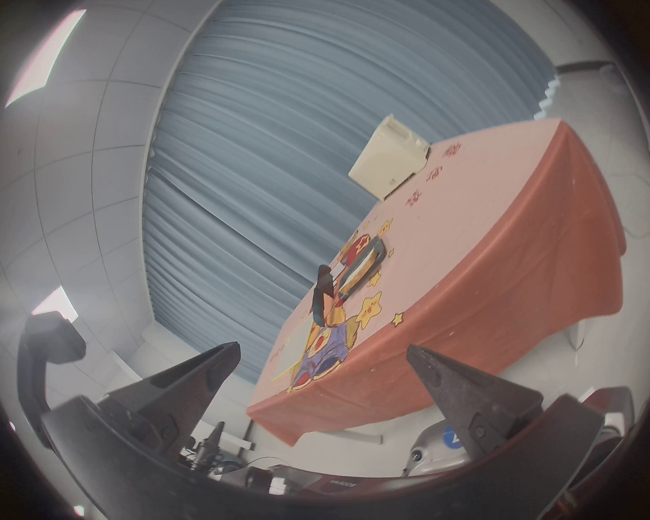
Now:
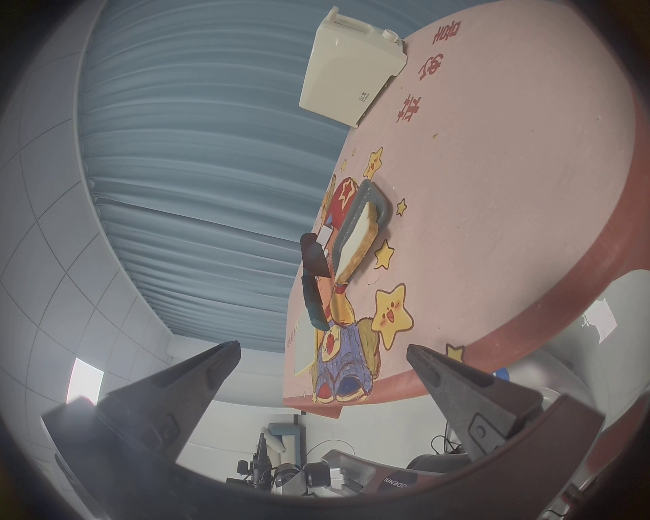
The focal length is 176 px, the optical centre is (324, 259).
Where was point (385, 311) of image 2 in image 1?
[367, 308]
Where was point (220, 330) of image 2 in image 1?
[199, 335]
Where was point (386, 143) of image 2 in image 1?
[395, 216]
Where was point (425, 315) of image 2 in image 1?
[388, 303]
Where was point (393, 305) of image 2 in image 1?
[372, 303]
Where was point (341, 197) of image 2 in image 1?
[358, 246]
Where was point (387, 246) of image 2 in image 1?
[377, 273]
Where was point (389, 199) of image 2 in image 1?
[386, 249]
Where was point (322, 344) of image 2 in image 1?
[311, 345]
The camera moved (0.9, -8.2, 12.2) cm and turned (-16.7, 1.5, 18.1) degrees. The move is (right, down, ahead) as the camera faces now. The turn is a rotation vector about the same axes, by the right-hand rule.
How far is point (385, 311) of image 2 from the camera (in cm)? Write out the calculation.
Match in image 1: (367, 308)
Lens distortion: small
With the camera's turn undone = (367, 308) rotated by (16.7, -1.5, -18.1) degrees = (366, 242)
Disparity in y = 242 - 311 = -69 px
Pixels from centre = 242 - 259 = -17 px
Depth = (focal length × move down - pixels from centre × move ahead) / disparity = (176 × (-8.2) - (-17) × 12.2) / (-69) = (-1443.2 - (-207.4)) / (-69) = -1235.8 / (-69) = 17.9 cm
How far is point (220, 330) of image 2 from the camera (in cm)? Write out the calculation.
Match in image 1: (199, 335)
Lens distortion: too large to triangulate
Depth by eye ≈ 255.5 cm
